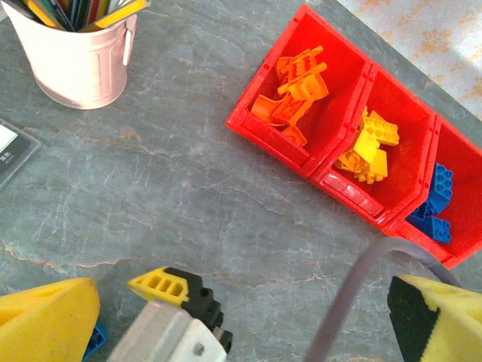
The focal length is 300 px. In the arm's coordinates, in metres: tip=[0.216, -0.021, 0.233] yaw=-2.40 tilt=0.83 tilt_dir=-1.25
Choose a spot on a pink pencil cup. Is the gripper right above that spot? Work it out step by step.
Pink pencil cup: at (74, 57)
Going straight down, the gripper lands at: (161, 279)
Gap right in the image ~ -0.083 m
Gap up in the image ~ 0.173 m
Image right, in the arm's axes = (cos(yaw), sin(yaw)) = (cos(-2.40), sin(-2.40)) = (-0.737, -0.675)
Image up, in the arm's axes = (-sin(yaw), cos(yaw)) = (0.675, -0.737)
Move = gap right * image right + gap up * image up = -0.083 * (-0.737, -0.675) + 0.173 * (0.675, -0.737) = (0.178, -0.071) m
New position = tip + move = (0.216, -0.021) + (0.178, -0.071) = (0.394, -0.092) m
Distance to move = sqrt(0.178**2 + (-0.071)**2) = 0.192 m
Lined up (within 0.02 m)? 0.192 >= 0.02, so no
